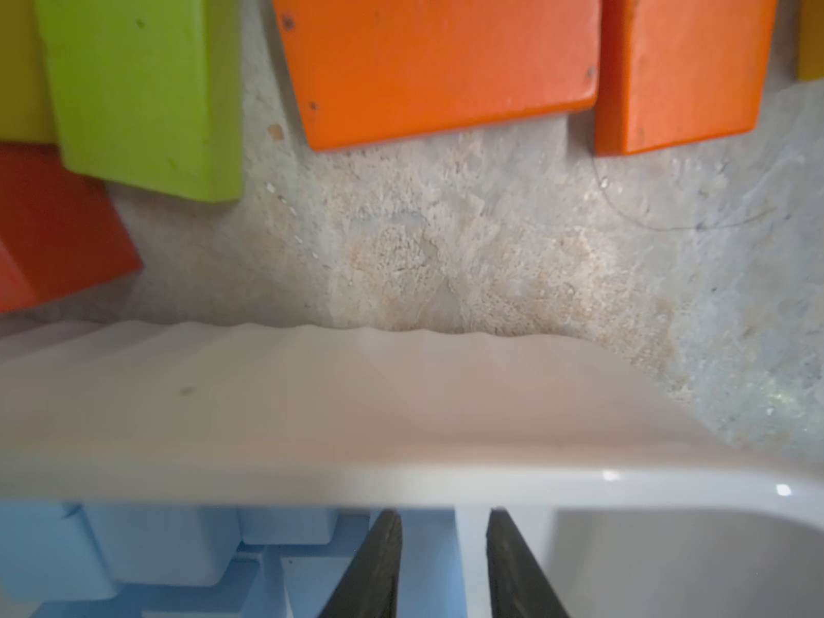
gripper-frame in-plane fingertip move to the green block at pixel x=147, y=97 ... 60 mm left, 95 mm up.
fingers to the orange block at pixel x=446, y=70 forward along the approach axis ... 21 mm.
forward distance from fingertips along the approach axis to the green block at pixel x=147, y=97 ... 19 mm.
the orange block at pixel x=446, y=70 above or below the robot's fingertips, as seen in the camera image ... Above.
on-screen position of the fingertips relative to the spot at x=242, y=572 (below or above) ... Above.
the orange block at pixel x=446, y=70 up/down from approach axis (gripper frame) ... 100 mm up.
